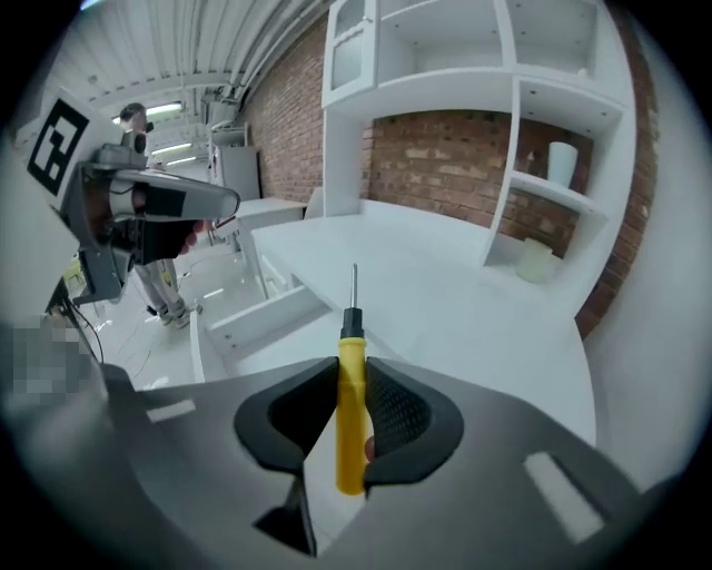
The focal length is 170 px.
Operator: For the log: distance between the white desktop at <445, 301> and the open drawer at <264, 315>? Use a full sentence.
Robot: The actual distance between the white desktop at <445, 301> and the open drawer at <264, 315> is close to 0.36m.
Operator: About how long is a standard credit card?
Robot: About 8.6 cm.
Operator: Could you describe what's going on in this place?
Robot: A gripper is holding a yellow-handled tool in front of a white desk with an open drawer and shelves above it. Behind the desk is a brick wall, and another gripper device is visible on the left. Farther back, someone is standing in a bright room with a shiny floor.
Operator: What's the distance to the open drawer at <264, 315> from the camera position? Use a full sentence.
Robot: Relative to the camera, the open drawer at <264, 315> sits at a depth of 0.32m.
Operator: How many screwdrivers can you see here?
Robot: There is one screwdriver.
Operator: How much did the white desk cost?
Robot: I can't tell its price from a photo.
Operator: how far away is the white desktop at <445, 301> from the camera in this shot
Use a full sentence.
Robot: The camera sees the white desktop at <445, 301> at a depth of 0.28m.
